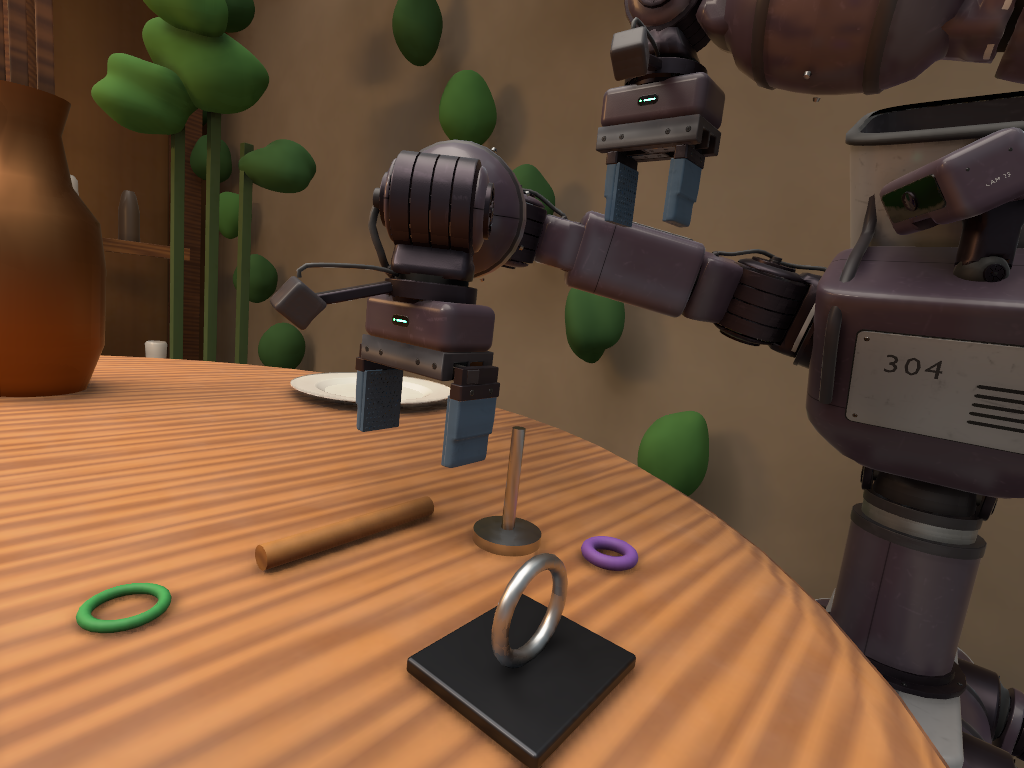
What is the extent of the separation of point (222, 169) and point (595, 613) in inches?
135.38

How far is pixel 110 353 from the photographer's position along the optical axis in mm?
3087

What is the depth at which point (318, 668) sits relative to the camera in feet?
0.815

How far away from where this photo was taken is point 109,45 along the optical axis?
2.834 m

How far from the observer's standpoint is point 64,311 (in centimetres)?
64.0

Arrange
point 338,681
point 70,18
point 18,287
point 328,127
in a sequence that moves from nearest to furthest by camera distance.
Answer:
1. point 338,681
2. point 18,287
3. point 328,127
4. point 70,18

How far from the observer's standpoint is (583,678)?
0.818ft

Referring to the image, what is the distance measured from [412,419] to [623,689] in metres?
0.532

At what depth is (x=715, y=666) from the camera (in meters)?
0.281

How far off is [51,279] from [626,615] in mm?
734

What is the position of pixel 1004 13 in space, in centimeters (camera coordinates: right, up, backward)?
(29.5, 22.2, -31.6)

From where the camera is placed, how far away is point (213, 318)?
1743 millimetres

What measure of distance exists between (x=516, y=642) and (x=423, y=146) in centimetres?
217.1

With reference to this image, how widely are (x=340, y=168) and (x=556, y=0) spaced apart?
1.250 m

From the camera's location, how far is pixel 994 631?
110.9 centimetres

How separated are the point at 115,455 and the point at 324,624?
0.342 meters

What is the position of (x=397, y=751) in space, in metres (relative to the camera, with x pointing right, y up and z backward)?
(-0.045, -0.145, -0.208)

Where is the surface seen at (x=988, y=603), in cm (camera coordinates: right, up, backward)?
(100.5, -46.3, -111.2)

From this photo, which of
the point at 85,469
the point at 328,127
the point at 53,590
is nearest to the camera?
the point at 53,590

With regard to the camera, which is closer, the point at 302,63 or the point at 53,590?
the point at 53,590

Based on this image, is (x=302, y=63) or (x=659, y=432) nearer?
(x=659, y=432)

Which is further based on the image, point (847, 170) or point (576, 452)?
point (847, 170)

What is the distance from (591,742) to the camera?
0.223 m
